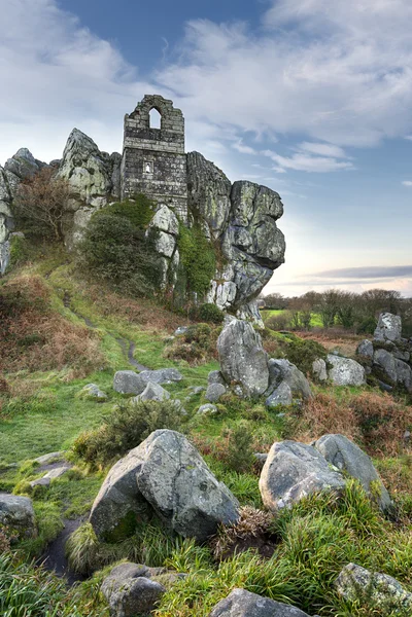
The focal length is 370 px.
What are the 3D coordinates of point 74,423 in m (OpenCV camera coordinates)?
(-4.31, 3.77, 12.07)

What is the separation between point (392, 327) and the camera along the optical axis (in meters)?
30.2

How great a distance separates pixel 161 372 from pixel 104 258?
18.7 metres

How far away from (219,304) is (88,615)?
3547 cm

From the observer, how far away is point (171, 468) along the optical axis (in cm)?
607

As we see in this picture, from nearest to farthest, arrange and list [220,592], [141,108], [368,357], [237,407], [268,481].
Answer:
1. [220,592]
2. [268,481]
3. [237,407]
4. [368,357]
5. [141,108]

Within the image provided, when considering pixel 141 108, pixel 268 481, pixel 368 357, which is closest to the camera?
pixel 268 481

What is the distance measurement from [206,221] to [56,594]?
3997 cm

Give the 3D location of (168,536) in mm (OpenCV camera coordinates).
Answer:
(-593, 3598, 5797)

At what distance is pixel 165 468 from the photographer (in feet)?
19.7

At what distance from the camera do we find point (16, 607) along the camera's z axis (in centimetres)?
407

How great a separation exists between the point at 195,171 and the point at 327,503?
4081cm

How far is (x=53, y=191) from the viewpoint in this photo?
3888 cm

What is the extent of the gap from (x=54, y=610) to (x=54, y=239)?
4074 cm

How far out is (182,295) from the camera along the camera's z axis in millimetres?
36406

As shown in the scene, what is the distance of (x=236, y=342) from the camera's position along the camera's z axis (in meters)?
14.8

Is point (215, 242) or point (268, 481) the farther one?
point (215, 242)

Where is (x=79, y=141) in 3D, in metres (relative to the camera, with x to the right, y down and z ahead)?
(-14.02, -18.60, 40.84)

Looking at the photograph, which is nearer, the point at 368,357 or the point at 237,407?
the point at 237,407

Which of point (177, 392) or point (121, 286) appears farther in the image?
point (121, 286)

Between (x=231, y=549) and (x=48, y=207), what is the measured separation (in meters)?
40.5

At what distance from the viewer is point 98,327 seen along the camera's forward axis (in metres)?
25.4

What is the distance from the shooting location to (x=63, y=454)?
376 inches
